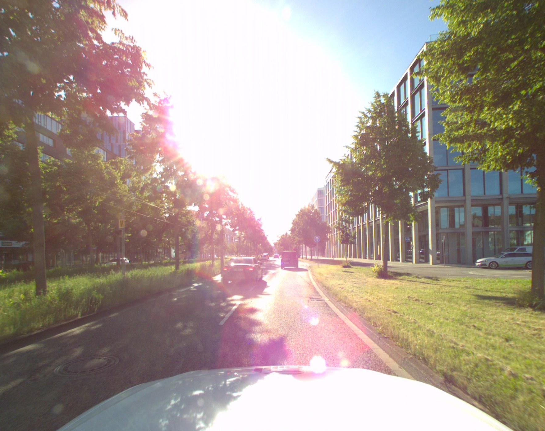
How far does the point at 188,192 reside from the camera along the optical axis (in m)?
15.0

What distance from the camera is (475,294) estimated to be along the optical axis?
9105 millimetres

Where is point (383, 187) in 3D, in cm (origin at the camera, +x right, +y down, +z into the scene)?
(594, -140, 1624)

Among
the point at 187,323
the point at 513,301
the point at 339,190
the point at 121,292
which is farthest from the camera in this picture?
the point at 339,190

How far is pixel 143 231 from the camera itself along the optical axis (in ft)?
122

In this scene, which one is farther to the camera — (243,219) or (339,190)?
(243,219)

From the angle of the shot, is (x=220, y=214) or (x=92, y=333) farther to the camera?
(x=220, y=214)

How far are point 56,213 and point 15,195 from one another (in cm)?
880

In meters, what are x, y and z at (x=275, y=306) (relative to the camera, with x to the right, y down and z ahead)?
(0.09, 2.61, 8.42)

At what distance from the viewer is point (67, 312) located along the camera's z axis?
639 cm

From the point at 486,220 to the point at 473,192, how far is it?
5254mm

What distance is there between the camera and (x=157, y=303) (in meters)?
8.99

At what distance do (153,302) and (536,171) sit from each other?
1082 centimetres

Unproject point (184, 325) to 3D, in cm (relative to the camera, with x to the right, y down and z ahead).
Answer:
(-191, 238, 630)

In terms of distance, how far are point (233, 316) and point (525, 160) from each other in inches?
344

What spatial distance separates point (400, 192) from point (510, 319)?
1069 centimetres

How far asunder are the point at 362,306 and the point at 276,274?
44.6ft

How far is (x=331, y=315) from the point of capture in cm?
715

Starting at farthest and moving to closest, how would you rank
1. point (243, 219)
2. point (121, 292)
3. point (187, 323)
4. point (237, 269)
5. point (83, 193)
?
1. point (243, 219)
2. point (83, 193)
3. point (237, 269)
4. point (121, 292)
5. point (187, 323)

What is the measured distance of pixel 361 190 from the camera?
16263 millimetres

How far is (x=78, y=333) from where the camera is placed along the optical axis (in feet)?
18.3

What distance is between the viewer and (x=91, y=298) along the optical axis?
746 cm

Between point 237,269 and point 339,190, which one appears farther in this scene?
point 339,190
